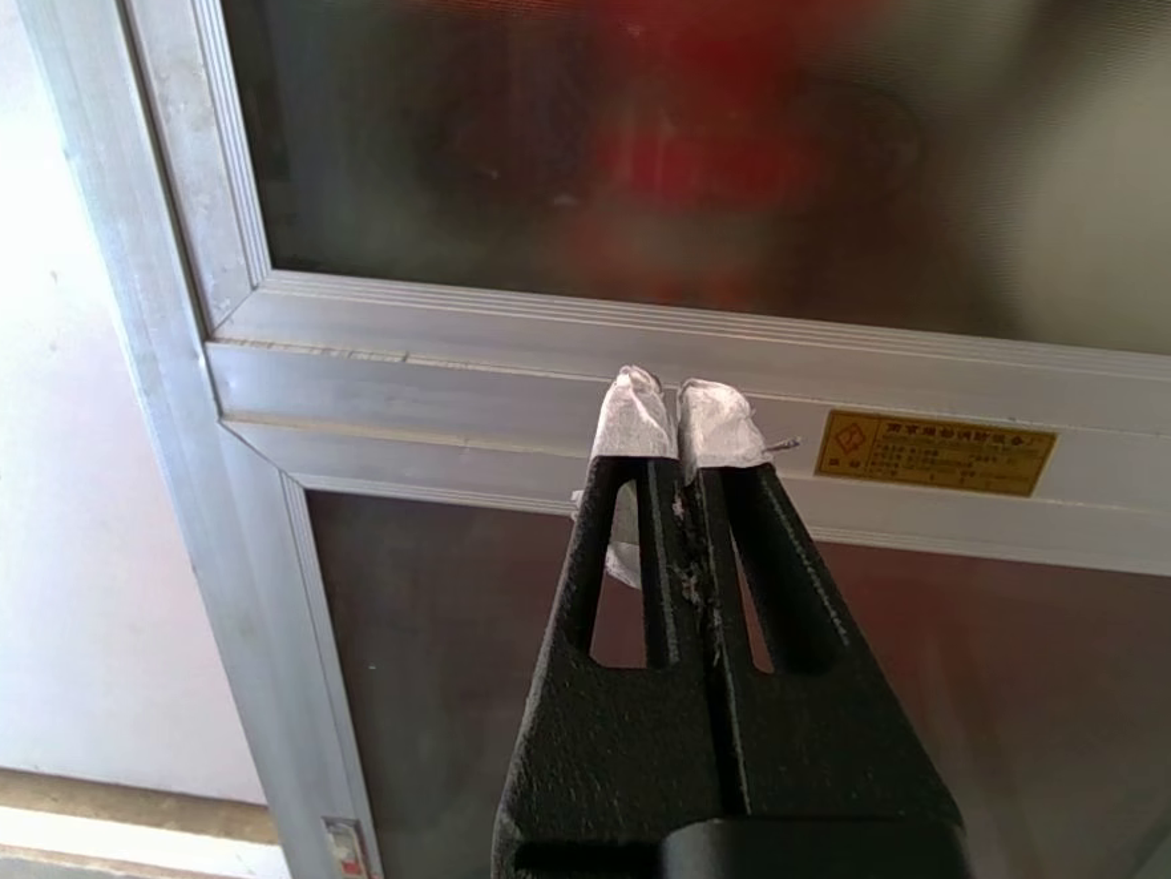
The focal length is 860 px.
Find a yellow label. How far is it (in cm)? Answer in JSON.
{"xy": [937, 452], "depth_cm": 35.3}
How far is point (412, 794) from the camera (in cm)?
54.8
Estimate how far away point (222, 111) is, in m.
0.310
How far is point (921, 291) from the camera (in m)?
0.326
